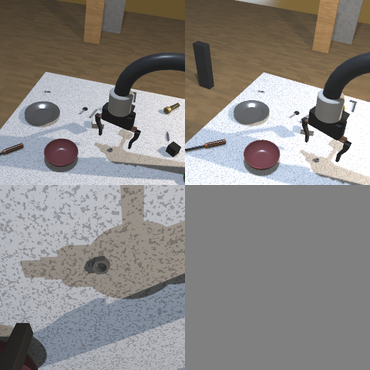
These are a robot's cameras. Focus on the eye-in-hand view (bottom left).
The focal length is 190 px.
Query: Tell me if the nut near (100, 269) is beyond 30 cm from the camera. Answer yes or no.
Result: No
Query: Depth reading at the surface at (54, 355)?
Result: About 24.6 cm
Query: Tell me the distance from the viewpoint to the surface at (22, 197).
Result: About 12.6 cm
